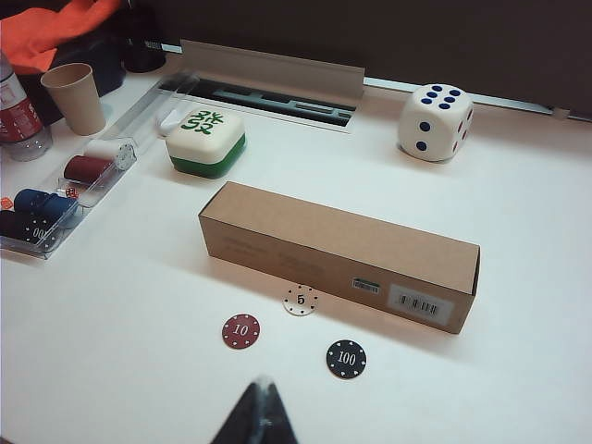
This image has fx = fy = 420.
[request] Does the box @ column 416, row 275 appear on the right-hand side relative to the gripper? Answer in JSON.
[reply] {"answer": true}
[request] What forward distance along the tool axis separates the fingertips from the dark red chip @ column 241, row 328 (centimetres)? Answer in JSON.
[reply] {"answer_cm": 25.0}
[request] Which direction, left or right, aligns the end effector with the black chip @ column 346, row 356? Answer in JSON.
[reply] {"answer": "right"}
[request] Figure out whether the dark red chip @ column 241, row 328 lies left or right of the hand. Answer in JSON.
[reply] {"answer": "left"}
[request] How far must the end effector move forward until its tips are level with the black chip @ column 346, row 356 (centimetres)? Answer in JSON.
[reply] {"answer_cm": 22.0}
